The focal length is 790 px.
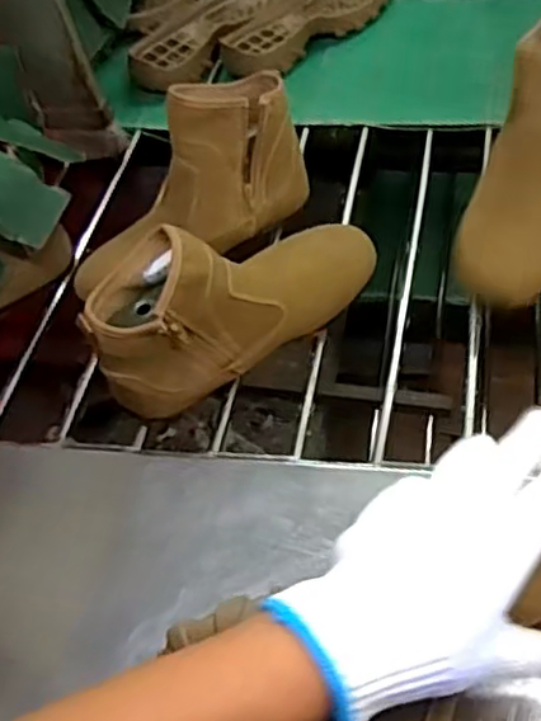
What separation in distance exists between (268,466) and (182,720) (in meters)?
0.288

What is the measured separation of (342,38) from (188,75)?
0.196 meters

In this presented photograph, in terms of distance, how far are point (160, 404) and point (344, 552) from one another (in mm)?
303

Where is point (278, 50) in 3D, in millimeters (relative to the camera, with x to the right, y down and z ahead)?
(16, -379, 970)

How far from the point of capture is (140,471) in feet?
2.066

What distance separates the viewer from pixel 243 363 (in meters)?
0.681

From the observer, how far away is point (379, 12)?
100.4 cm

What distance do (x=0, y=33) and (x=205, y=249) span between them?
1.211 ft

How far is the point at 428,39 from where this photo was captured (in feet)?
3.209

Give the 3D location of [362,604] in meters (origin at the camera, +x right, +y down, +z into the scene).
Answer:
(0.047, 0.120, 0.384)

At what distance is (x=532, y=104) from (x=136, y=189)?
19.42 inches

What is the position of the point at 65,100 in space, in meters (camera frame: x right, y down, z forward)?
(-0.206, -0.269, 0.854)

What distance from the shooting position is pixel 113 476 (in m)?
0.634

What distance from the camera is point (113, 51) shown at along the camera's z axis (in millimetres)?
1018

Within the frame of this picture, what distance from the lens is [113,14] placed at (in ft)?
3.345

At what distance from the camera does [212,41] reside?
3.228 ft

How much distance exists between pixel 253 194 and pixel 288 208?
52mm

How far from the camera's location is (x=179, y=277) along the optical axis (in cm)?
59.6
